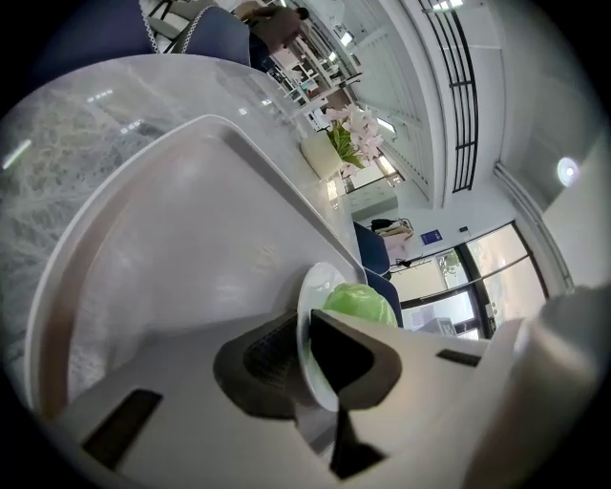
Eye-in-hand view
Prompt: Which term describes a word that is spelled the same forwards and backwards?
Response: A palindrome.

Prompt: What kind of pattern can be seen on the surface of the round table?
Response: The tabletop has a grey, marble-like pattern with pale veins.

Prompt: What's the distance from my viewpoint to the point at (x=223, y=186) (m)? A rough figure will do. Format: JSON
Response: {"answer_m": 0.09}

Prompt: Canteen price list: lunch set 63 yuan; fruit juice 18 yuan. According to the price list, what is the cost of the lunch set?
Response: The lunch set costs 63 yuan.

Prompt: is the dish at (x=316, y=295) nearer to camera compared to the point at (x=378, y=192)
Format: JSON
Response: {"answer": true}

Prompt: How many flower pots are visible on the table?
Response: One flower pot.

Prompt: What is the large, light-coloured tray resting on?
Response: The round table.

